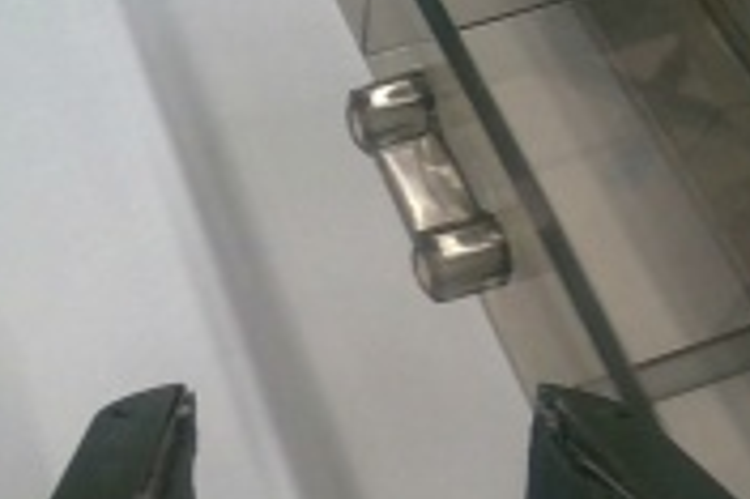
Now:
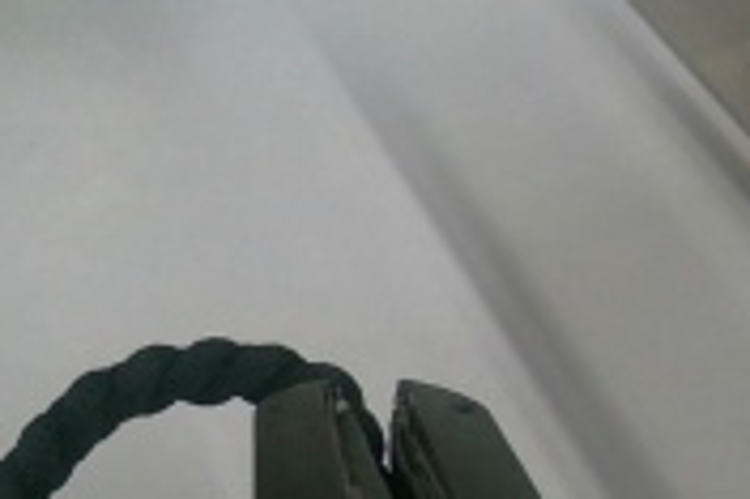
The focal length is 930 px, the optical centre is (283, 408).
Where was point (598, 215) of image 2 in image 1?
[310, 107]
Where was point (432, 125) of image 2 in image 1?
[177, 5]
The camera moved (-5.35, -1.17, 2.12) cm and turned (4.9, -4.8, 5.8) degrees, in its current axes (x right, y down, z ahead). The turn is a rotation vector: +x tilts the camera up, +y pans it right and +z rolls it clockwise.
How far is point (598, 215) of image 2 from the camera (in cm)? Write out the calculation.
In image 1: (310, 107)
Lens distortion: small
Corrected for the turn = (310, 107) rotated by (-4.9, 4.8, -5.8) degrees = (361, 186)
Disparity in x = 361 − 598 = -237 px
Pixels from centre = 361 − 283 = 78 px
Depth = (focal length × move right − pixels from centre × move ahead) / disparity = (930 × (-5.35) − 78 × 2.12) / (-237) = (-4975.5 − 165.36) / (-237) = -5140.86 / (-237) = 21.7 cm
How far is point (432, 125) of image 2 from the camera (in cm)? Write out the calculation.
In image 1: (177, 5)
Lens distortion: small
Corrected for the turn = (177, 5) rotated by (-4.9, 4.8, -5.8) degrees = (223, 107)
Disparity in x = 223 − 432 = -209 px
Pixels from centre = 223 − 283 = -60 px
Depth = (focal length × move right − pixels from centre × move ahead) / disparity = (930 × (-5.35) − (-60) × 2.12) / (-209) = (-4975.5 − (-127.2)) / (-209) = -4848.3 / (-209) = 23.2 cm
